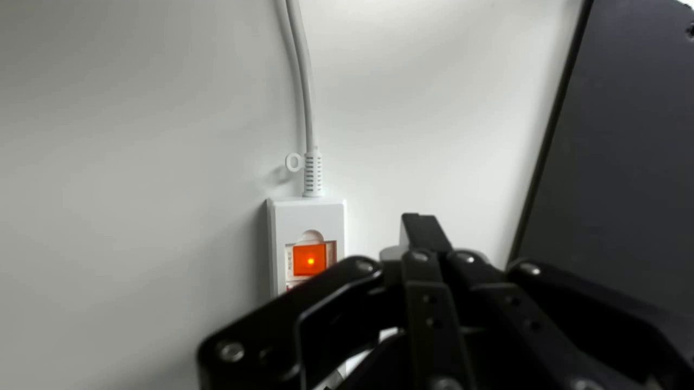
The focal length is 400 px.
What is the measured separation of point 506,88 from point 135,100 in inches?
10.61

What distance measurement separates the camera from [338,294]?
0.348ft

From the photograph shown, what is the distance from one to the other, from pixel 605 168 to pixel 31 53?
428 millimetres

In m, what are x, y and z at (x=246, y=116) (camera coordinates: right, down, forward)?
(-0.069, -0.054, 0.266)

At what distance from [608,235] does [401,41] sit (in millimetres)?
253

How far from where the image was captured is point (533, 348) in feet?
0.261

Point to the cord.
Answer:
(304, 81)

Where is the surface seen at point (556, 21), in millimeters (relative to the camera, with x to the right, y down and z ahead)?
(169, -143, 325)

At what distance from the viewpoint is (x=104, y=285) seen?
0.832 ft

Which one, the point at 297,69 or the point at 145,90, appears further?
the point at 297,69

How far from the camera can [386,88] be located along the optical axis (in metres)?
0.291

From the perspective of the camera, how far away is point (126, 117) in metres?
0.246

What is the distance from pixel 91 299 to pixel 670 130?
48.5 centimetres

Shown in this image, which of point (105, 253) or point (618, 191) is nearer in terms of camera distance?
point (105, 253)

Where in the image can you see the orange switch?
[309,260]

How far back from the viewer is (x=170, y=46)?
9.76 inches

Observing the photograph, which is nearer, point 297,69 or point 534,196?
point 297,69

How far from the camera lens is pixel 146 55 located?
0.245 m

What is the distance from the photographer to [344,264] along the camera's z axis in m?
0.123
